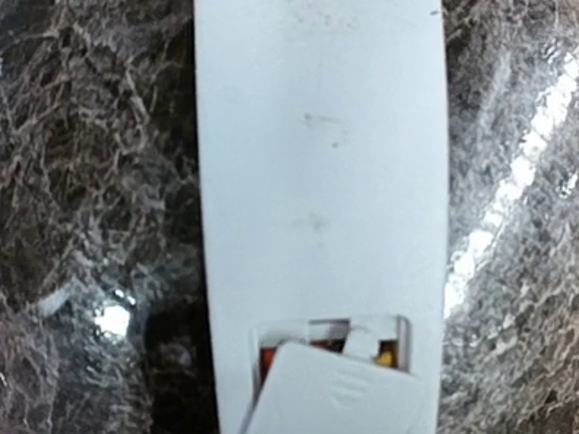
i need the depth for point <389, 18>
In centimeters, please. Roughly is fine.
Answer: Approximately 7cm
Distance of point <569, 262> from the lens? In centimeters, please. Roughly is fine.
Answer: Approximately 9cm
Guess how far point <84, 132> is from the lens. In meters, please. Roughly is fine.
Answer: Approximately 0.09m
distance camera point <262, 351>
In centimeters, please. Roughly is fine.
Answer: Approximately 7cm
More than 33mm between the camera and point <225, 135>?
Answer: Yes
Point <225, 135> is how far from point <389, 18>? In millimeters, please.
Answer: Approximately 28mm
